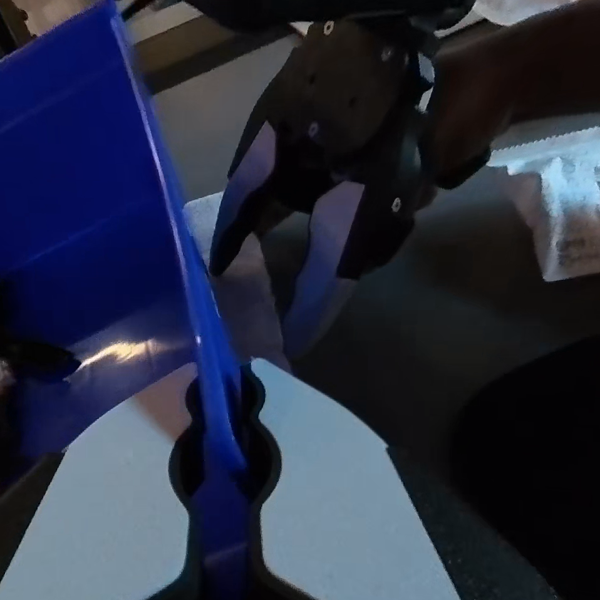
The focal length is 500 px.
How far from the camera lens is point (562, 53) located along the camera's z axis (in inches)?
10.01

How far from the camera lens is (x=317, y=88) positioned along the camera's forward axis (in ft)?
0.866

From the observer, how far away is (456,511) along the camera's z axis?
3.17 inches

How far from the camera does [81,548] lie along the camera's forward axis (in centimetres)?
6.6

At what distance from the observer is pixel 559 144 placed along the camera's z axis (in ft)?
1.055

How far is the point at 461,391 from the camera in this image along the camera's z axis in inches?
9.84

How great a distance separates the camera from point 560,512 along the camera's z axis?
190mm

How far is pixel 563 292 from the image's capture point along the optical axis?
28.4cm

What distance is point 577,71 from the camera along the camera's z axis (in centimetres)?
25.5
